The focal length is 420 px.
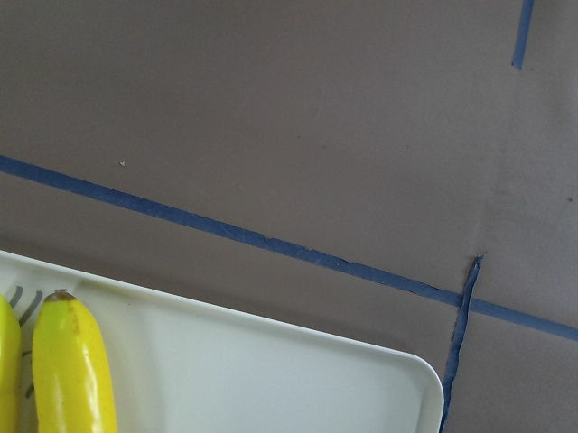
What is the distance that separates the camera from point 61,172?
276mm

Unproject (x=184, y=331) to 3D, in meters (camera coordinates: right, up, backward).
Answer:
(-0.070, -0.076, -0.282)

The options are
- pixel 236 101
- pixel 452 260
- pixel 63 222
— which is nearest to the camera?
pixel 63 222

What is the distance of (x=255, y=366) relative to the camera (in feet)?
0.95

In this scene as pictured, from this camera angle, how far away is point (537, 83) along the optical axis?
36.5cm

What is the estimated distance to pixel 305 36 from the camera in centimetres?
32.2

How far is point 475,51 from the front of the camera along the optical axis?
0.35m

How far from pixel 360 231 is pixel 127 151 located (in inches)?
6.93

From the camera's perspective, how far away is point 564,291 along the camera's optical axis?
35.3 centimetres

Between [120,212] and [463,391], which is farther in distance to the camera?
[463,391]

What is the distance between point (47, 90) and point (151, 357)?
0.19 meters

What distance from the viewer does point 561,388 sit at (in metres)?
0.34

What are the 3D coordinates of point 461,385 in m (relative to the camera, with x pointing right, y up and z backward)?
(0.134, -0.129, -0.325)

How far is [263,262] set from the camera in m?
0.30

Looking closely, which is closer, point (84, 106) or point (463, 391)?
point (84, 106)

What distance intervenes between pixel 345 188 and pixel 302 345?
0.12m

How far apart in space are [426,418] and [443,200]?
165 mm

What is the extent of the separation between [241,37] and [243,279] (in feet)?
0.58

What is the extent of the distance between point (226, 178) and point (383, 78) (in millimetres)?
149

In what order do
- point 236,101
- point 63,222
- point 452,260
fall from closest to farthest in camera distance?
point 63,222
point 236,101
point 452,260

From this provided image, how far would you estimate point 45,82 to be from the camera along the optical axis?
10.98 inches

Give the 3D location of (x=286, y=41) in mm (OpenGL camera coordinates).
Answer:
(-2, 135, -318)

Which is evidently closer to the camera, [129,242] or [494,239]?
[129,242]
